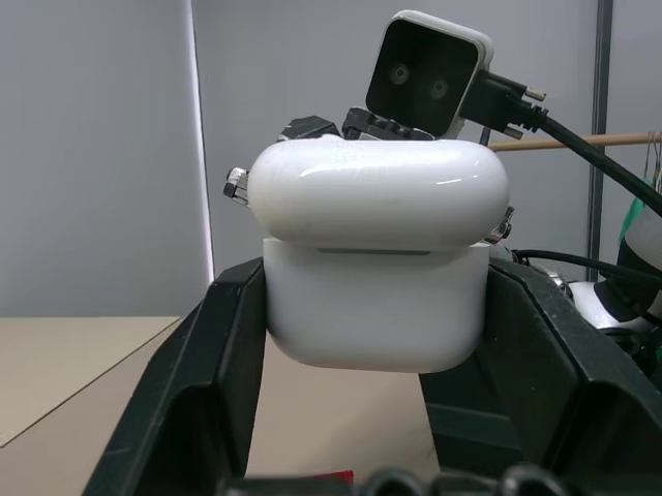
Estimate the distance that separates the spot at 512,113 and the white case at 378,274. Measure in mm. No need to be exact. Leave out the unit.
121
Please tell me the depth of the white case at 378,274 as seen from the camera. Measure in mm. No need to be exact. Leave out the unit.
87
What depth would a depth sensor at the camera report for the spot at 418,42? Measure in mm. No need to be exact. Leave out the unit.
167
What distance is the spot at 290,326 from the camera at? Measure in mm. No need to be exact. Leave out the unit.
91
